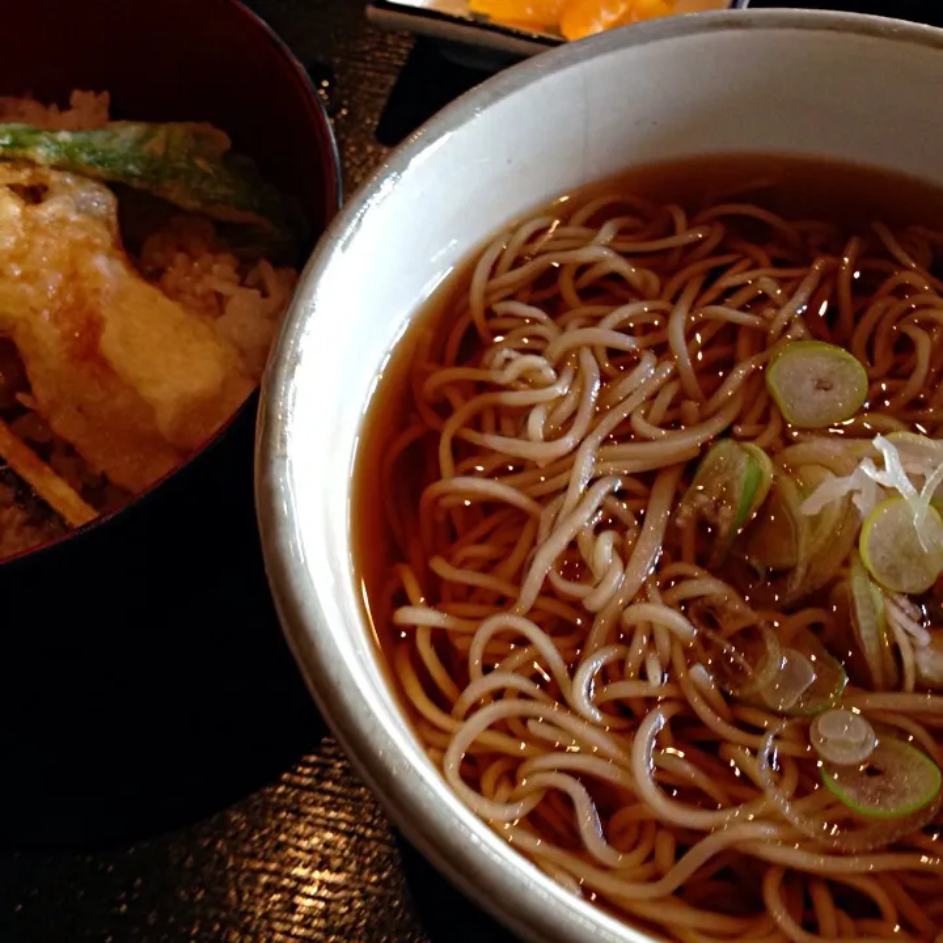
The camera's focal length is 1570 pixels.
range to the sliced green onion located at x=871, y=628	10 in.
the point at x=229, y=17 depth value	13 in.
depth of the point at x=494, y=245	12 in.
